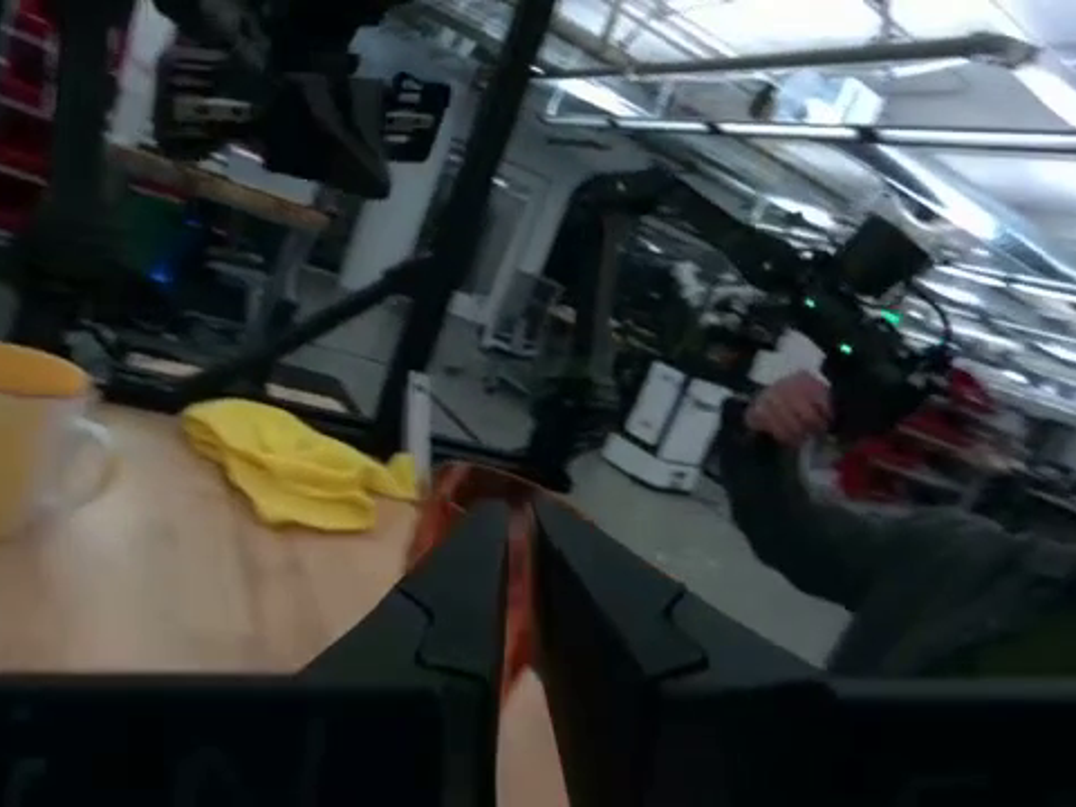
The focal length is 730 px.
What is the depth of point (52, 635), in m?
0.387
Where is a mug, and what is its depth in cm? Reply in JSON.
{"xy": [10, 429], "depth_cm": 40.8}
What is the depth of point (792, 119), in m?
4.630
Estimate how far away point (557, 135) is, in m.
5.024
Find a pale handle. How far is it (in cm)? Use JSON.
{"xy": [88, 436], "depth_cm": 44.7}
